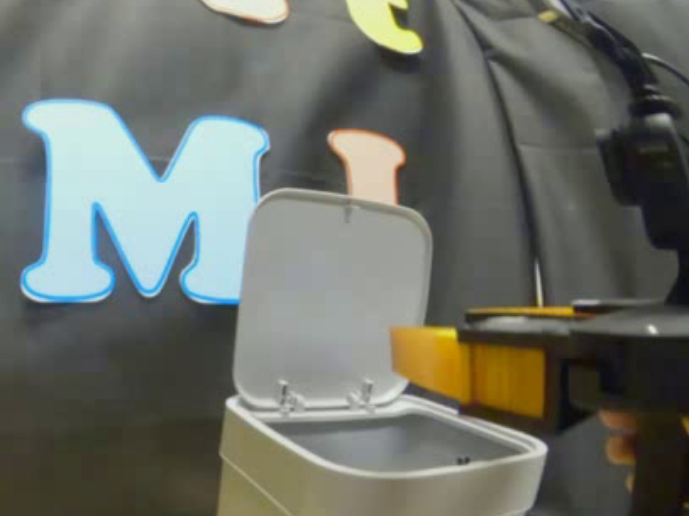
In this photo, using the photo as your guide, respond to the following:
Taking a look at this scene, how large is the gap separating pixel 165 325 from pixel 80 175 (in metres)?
0.268

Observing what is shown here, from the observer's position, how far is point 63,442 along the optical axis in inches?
24.36

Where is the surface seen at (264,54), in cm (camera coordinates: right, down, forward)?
(-8.9, -37.9, 85.4)

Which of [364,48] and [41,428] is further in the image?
[364,48]

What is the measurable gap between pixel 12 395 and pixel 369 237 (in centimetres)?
50.9

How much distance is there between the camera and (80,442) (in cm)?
63.3

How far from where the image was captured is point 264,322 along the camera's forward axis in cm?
50.4

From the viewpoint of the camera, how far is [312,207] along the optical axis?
1.735ft

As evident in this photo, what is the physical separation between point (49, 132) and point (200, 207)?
0.243 metres

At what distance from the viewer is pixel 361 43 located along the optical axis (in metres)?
0.974

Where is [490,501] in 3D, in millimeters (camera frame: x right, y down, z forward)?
(130, 185, 369)

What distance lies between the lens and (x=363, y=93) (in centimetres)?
97.7

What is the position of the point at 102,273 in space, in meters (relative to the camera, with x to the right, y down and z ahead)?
(-0.317, 0.019, 0.663)

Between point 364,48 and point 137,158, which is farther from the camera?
point 364,48

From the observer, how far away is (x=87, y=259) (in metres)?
0.653

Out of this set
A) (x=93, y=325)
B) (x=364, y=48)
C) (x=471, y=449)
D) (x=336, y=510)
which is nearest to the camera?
(x=336, y=510)

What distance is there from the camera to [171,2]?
79.9 cm

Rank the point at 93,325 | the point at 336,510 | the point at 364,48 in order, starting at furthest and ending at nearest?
the point at 364,48 > the point at 93,325 > the point at 336,510

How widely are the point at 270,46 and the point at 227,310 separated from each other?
504 millimetres

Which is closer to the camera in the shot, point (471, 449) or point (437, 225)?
point (471, 449)

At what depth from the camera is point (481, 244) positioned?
109.6 cm

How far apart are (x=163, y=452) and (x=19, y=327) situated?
297 mm

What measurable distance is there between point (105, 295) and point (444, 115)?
791mm
